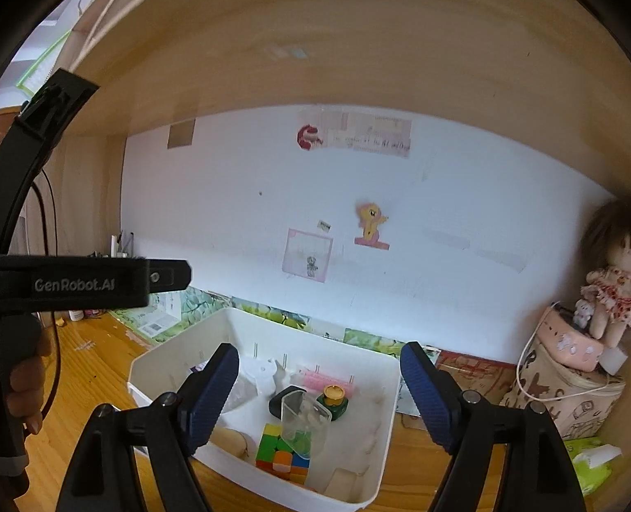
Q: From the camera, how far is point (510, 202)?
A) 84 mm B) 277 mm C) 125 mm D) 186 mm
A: B)
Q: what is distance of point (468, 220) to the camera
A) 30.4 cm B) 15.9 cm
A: A)
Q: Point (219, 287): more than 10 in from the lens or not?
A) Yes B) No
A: A)
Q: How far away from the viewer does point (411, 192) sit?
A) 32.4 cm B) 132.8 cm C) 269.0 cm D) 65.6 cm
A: A)
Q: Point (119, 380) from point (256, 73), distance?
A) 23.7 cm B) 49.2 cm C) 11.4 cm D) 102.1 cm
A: B)
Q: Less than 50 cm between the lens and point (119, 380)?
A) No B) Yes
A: B)
